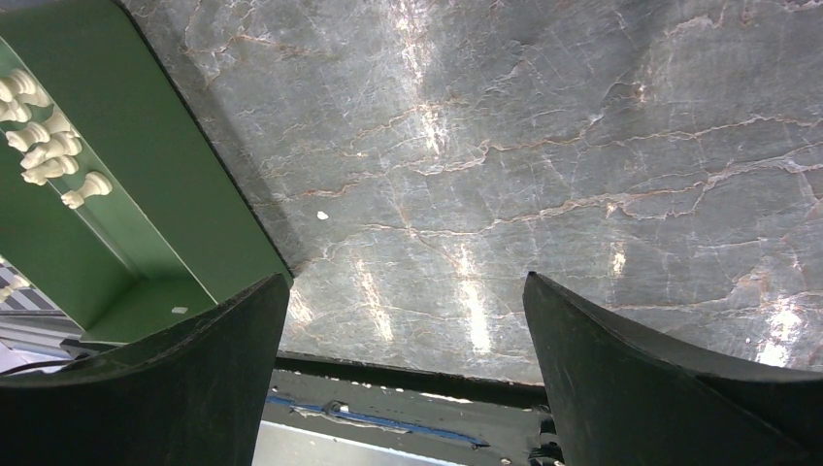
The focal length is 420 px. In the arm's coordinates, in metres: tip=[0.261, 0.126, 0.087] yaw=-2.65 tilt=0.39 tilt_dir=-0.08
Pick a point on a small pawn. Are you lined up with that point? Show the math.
Small pawn: at (98, 186)
Spot straight below the gripper: (456, 175)
Offset right in the picture ≈ -0.251 m
Offset up in the picture ≈ -0.048 m
Picture right, in the arm's axes = (cos(yaw), sin(yaw)) = (cos(-2.65), sin(-2.65)) = (-0.882, -0.472)
Picture up, in the arm's axes = (-sin(yaw), cos(yaw)) = (0.472, -0.882)
Move = offset right × picture right + offset up × picture up = -0.251 × (-0.882, -0.472) + (-0.048) × (0.472, -0.882) = (0.199, 0.161) m
Goal = tip + move = (0.261, 0.126) + (0.199, 0.161) = (0.460, 0.287) m
Length of the move = √(0.199² + 0.161²) = 0.256 m
Lined up (within 0.02 m)? 0.256 ≥ 0.02, so no
